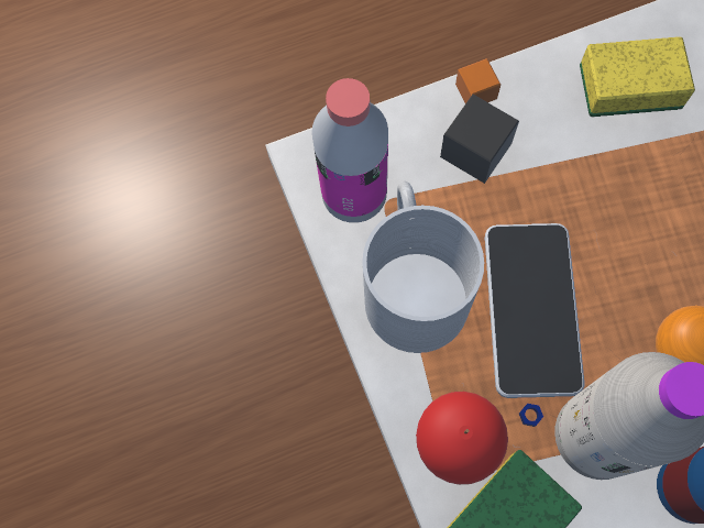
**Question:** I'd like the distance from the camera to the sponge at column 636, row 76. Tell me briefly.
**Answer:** Around 72.9 centimetres.

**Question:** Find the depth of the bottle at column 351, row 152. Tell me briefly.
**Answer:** Roughly 61.2 centimetres.

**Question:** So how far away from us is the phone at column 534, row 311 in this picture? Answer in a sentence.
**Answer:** I'd say 69.2 centimetres.

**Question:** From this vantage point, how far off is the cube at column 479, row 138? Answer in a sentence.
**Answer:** Its depth is about 70.1 centimetres.

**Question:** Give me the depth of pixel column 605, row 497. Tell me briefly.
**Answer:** About 65.5 centimetres.

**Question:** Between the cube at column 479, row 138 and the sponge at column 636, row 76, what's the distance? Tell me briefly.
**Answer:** 15.4 centimetres or so.

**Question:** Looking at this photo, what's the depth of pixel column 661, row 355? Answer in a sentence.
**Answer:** Pixel column 661, row 355 sits about 53.0 centimetres away.

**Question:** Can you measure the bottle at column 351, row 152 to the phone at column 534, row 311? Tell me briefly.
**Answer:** Just about 20.7 centimetres.

